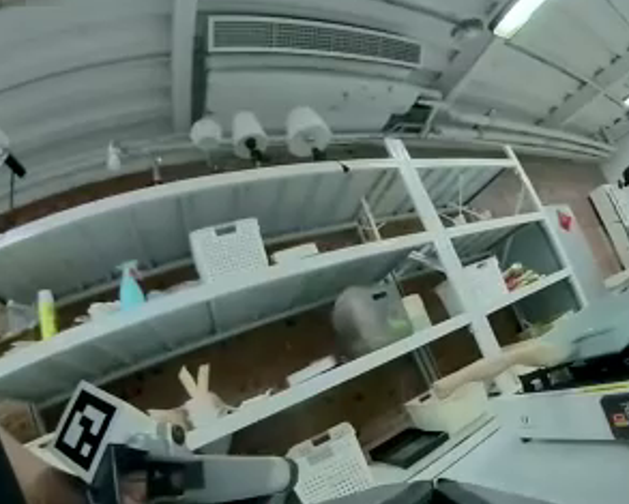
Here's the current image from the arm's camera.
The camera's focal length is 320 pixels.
Is the spot at pixel (432,149) nearer to the camera than the spot at pixel (350,369), or the other way round? Tell me briefly. Answer: The spot at pixel (350,369) is closest.
What's the z-distance of the spot at pixel (402,104) from the camera? Tell me briefly. Answer: Roughly 2.22 meters.
What's the length of the vector from the spot at pixel (350,369) to the spot at pixel (226,425)? Tell me briefly. Answer: Roughly 0.45 meters.
